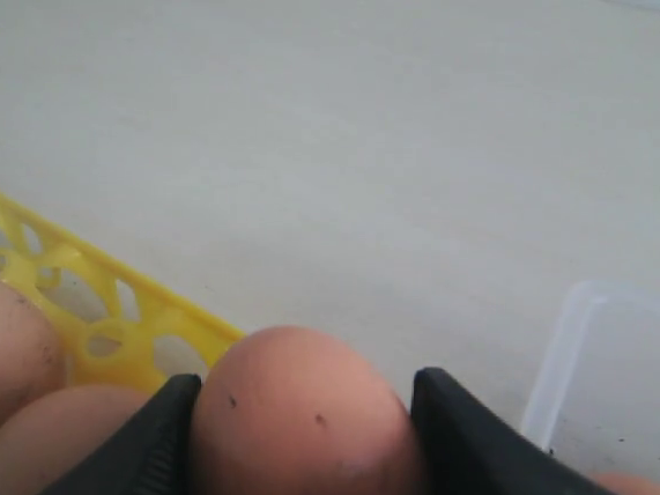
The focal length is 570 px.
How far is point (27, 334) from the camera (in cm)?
14.8
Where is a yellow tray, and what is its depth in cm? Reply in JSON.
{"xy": [76, 289], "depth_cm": 20.7}
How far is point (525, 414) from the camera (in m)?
0.189
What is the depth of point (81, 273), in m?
0.192
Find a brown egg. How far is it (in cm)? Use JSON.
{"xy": [305, 453], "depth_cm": 8.8}
